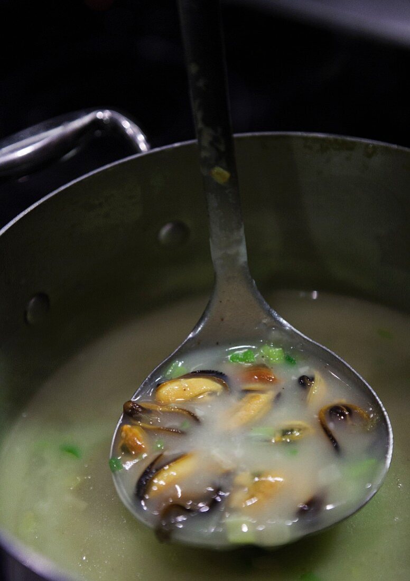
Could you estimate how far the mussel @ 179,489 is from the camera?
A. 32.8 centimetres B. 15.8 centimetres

A. 32.8 centimetres

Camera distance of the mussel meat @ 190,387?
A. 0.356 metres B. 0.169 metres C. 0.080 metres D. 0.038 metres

A. 0.356 metres

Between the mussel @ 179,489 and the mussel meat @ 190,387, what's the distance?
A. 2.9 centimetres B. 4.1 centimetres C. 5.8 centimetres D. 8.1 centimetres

B. 4.1 centimetres

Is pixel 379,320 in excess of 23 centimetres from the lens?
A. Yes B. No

A. Yes

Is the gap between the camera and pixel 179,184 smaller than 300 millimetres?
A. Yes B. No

B. No

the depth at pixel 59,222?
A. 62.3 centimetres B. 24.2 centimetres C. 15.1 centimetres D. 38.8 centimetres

D. 38.8 centimetres

